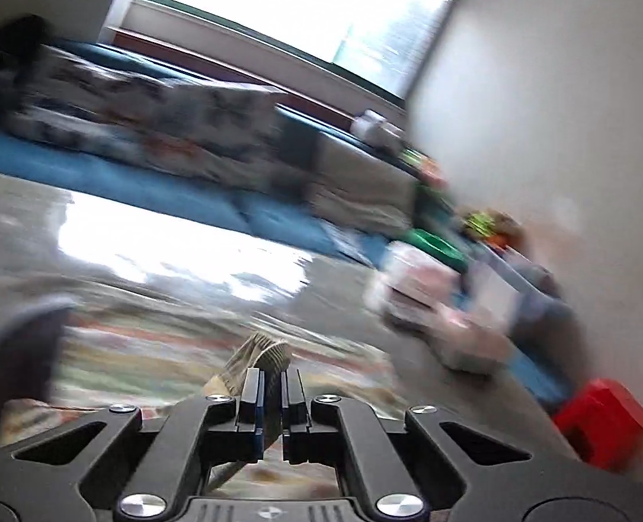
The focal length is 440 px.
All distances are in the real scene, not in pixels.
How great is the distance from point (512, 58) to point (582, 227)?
119.5 centimetres

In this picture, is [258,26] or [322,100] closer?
[258,26]

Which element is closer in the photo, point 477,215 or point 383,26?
point 477,215

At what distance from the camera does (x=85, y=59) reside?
155.3cm

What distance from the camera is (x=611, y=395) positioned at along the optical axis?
4.044ft

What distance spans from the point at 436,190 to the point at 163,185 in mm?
1591

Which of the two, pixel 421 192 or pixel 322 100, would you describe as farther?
pixel 322 100

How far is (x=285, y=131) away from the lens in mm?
2057

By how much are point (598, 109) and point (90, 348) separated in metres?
2.32

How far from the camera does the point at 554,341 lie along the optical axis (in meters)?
1.81

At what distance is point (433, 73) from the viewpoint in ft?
9.67

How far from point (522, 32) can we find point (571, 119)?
2.478ft

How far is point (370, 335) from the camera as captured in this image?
55.8cm

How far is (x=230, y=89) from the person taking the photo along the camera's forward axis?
180.2cm

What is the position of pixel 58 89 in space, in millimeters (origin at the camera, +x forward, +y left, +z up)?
(1448, 1038, 707)

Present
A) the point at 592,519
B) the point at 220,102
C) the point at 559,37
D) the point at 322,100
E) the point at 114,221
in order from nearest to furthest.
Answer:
1. the point at 592,519
2. the point at 114,221
3. the point at 220,102
4. the point at 559,37
5. the point at 322,100

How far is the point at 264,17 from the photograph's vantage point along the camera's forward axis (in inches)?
98.99

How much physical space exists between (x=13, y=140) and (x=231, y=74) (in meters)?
1.21

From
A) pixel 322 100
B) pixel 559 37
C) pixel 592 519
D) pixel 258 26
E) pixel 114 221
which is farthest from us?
pixel 322 100

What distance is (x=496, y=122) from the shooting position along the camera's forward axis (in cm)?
239.0

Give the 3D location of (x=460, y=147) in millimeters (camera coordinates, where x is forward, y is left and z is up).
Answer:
(2605, -881, 704)

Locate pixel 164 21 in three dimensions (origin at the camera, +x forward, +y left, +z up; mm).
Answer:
(2169, 872, 1409)

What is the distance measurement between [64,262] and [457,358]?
494 mm
